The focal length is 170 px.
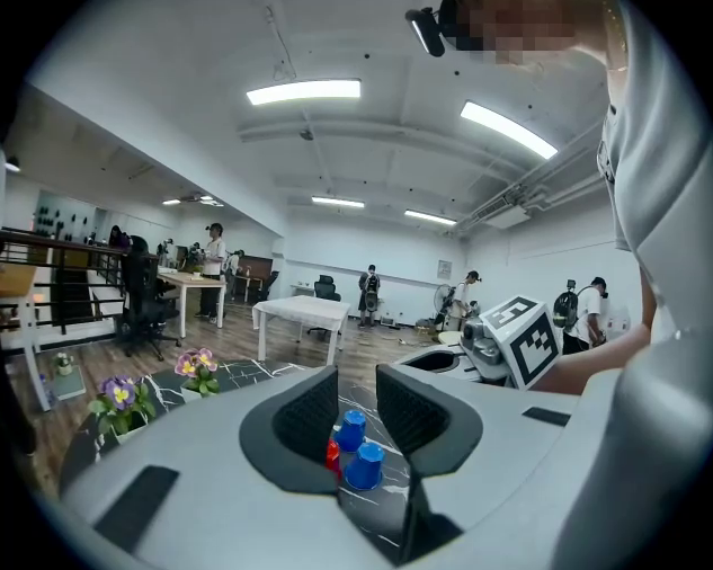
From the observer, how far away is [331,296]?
3.34m

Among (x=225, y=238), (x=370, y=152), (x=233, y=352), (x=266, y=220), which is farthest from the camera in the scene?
(x=225, y=238)

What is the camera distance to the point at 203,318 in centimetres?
234.9

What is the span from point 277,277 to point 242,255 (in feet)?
3.96

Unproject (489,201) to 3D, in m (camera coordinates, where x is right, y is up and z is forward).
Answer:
(2.621, 1.659, 2.660)

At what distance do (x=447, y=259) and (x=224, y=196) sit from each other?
5663 mm

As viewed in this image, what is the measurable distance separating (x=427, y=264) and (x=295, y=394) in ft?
17.07

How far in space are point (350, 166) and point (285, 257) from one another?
3.09 meters

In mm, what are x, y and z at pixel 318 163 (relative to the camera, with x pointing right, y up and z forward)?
(-775, 2443, 2977)

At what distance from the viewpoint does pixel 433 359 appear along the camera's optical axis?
0.20 meters

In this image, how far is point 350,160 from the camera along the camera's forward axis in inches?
111.39

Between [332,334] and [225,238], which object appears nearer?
[332,334]

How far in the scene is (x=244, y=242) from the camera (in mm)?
4448

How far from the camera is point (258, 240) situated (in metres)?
4.51

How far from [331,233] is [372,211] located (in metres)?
1.30

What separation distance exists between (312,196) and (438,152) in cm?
256.0

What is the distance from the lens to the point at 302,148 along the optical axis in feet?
8.33

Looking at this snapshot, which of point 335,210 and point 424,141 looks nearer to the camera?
point 424,141

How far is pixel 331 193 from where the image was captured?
3880 millimetres

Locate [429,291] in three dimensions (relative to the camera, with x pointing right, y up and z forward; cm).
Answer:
(216.2, -18.5, 481.3)

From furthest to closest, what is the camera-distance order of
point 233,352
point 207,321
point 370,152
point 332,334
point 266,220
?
1. point 266,220
2. point 370,152
3. point 207,321
4. point 233,352
5. point 332,334

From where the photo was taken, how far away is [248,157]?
252.6 centimetres

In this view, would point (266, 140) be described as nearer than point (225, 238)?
Yes
